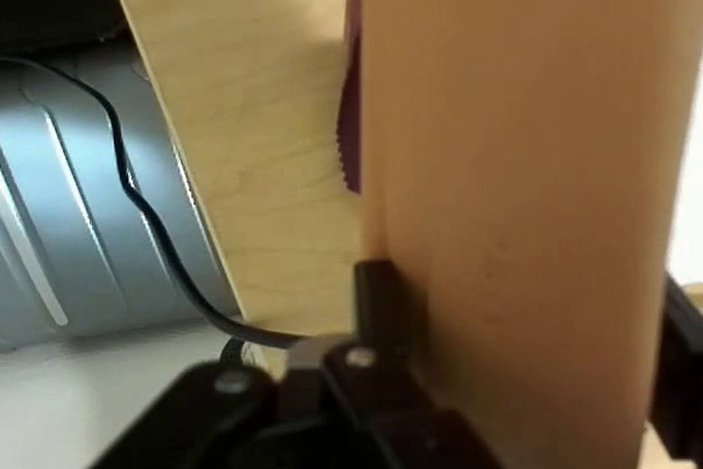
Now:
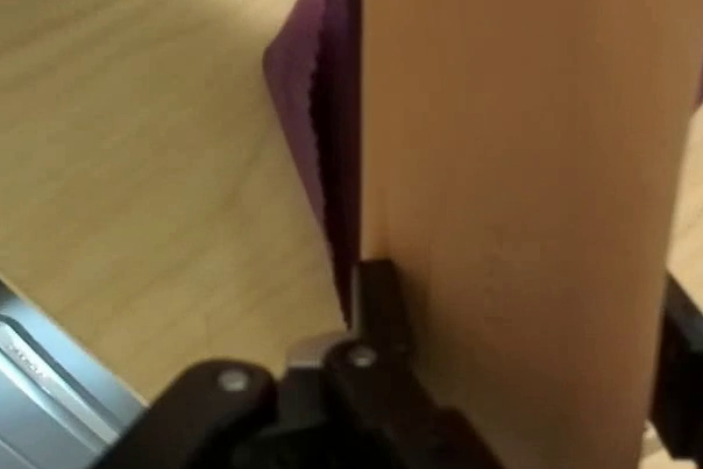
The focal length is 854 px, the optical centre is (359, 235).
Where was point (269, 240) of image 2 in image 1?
[313, 52]
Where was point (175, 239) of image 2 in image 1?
[250, 24]
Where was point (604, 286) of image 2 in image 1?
moved
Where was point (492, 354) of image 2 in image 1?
moved
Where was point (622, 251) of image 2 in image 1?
moved
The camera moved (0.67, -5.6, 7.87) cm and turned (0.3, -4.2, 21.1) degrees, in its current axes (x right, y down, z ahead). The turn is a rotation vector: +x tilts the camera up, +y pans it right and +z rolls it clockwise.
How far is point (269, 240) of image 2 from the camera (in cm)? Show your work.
Match in image 1: (313, 52)
Lens distortion: small
Corrected for the turn = (313, 52) rotated by (-0.3, 4.2, -21.1) degrees = (313, 75)
Parallax in y = 75 - 240 = -165 px
Pixels from centre = 75 - 235 = -160 px
Depth = (focal length · move down - pixels from centre · move ahead) / parallax = (854 · (-5.6) - (-160) · 7.87) / (-165) = (-4782.4 - (-1259.2)) / (-165) = -3523.2 / (-165) = 21.4 cm
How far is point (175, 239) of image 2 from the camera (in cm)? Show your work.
Match in image 1: (250, 24)
Lens distortion: small
Corrected for the turn = (250, 24) rotated by (-0.3, 4.2, -21.1) degrees = (245, 72)
Parallax in y = 72 - 239 = -167 px
Pixels from centre = 72 - 235 = -163 px
Depth = (focal length · move down - pixels from centre · move ahead) / parallax = (854 · (-5.6) - (-163) · 7.87) / (-167) = (-4782.4 - (-1282.81)) / (-167) = -3499.59 / (-167) = 21.0 cm
